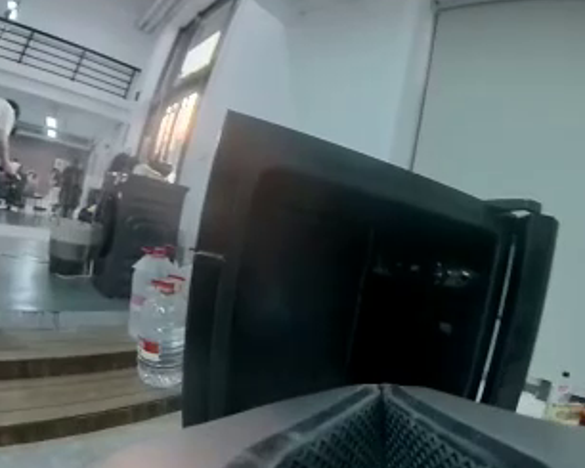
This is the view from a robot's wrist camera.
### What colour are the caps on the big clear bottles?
Red

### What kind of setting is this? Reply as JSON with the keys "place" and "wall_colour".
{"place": "indoor room", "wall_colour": "white"}

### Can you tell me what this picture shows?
A gripper is in front of a black, box-like unit, with large clear bottles beside it and people in the background of a bright room.

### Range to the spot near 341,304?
Roughly 0.63 metres.

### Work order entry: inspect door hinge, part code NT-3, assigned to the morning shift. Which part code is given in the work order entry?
NT-3

